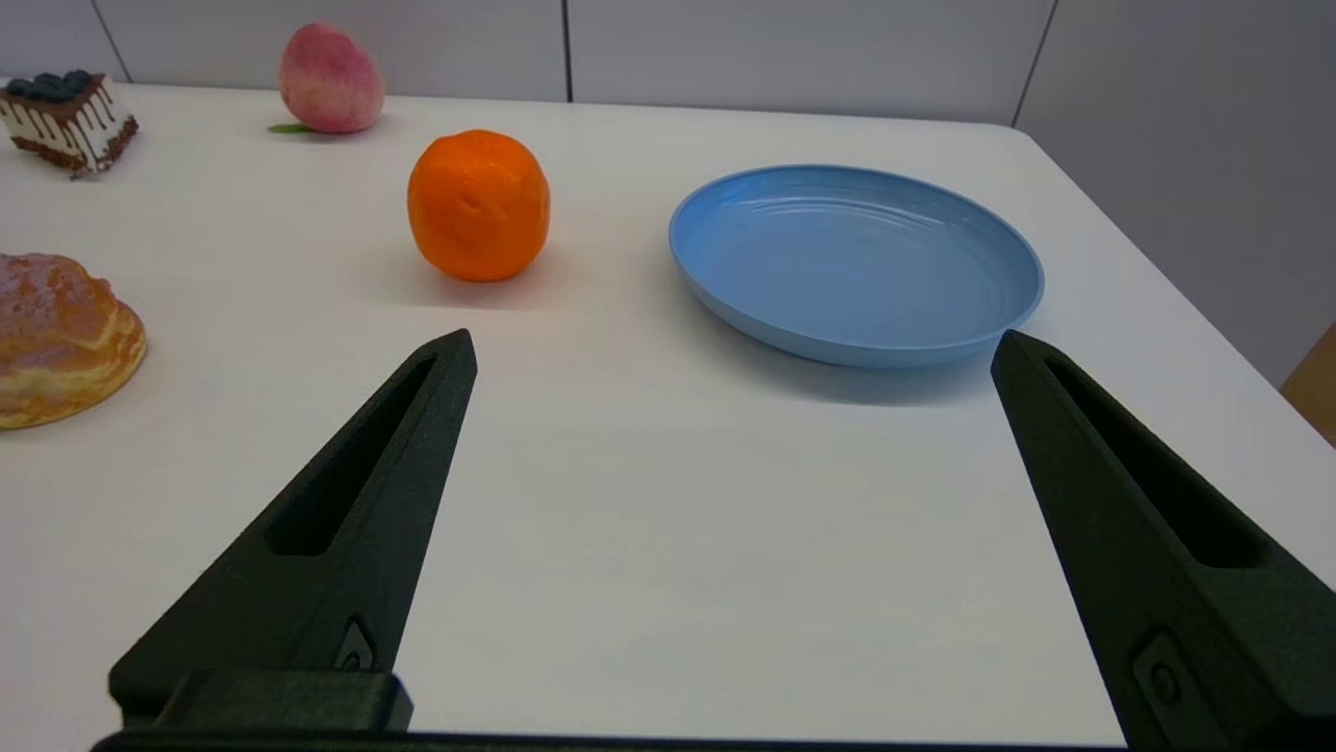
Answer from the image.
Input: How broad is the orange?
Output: 7.2 cm
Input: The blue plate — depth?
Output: 40.0 cm
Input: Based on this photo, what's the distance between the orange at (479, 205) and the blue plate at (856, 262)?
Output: 21.6 cm
